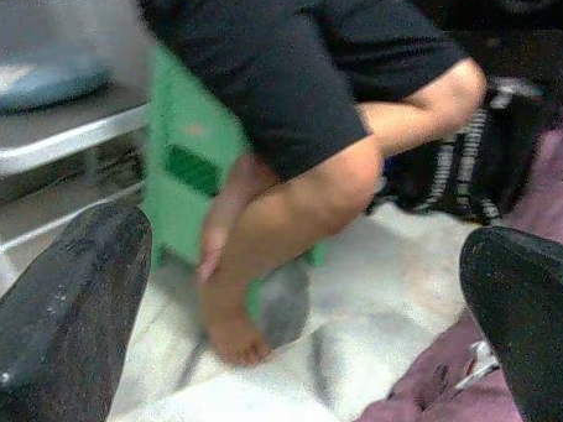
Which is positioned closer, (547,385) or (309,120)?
(547,385)

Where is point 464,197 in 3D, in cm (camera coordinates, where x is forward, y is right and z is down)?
(133.4, 48.5, -3.6)

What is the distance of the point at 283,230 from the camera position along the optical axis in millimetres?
724

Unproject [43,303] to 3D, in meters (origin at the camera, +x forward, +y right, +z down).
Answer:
(0.064, -0.030, 0.012)

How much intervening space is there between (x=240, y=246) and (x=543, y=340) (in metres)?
0.728

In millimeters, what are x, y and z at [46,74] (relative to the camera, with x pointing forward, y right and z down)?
(949, -450, -260)

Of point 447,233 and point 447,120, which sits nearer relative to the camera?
point 447,120

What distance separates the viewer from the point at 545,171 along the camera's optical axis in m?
1.230

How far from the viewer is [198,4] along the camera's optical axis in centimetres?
72.5

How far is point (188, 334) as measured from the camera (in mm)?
1029

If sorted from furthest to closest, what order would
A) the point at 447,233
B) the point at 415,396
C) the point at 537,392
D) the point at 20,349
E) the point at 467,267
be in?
the point at 447,233 → the point at 415,396 → the point at 467,267 → the point at 537,392 → the point at 20,349

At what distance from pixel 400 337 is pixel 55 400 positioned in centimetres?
106.5

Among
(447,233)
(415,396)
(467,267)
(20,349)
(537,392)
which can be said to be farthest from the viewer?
(447,233)

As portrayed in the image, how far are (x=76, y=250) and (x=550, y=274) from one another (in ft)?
0.233

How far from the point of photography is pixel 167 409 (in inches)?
35.41

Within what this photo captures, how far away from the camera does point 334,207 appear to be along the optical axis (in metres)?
0.676

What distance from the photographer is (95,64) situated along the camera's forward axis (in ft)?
3.361

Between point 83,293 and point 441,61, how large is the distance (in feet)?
2.887

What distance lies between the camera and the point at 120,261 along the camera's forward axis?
0.082 metres

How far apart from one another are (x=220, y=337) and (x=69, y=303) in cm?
92.2

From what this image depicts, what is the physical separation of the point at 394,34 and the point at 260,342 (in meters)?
0.619

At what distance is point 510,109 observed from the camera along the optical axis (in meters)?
1.211
